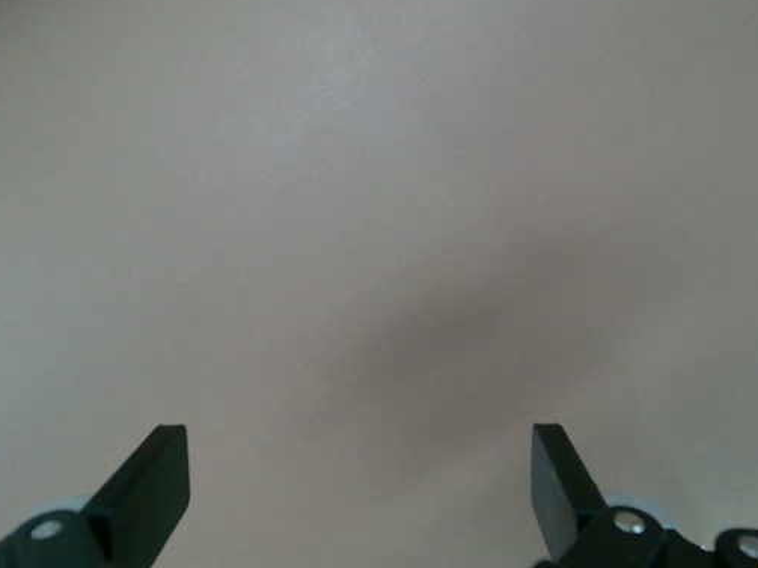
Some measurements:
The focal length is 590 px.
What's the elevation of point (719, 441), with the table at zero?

0 centimeters.

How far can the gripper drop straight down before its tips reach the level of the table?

39 centimeters.

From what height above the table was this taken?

55 centimeters.

